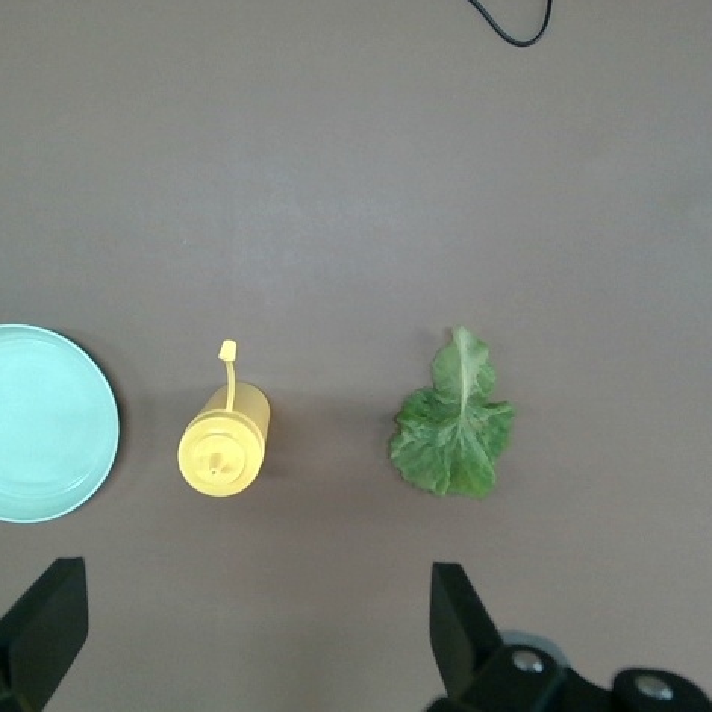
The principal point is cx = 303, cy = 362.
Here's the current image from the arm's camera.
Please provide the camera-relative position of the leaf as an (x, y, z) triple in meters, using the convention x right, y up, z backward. (0.144, -0.076, -0.579)
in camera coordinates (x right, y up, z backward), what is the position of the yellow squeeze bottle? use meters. (-0.057, -0.058, -0.426)
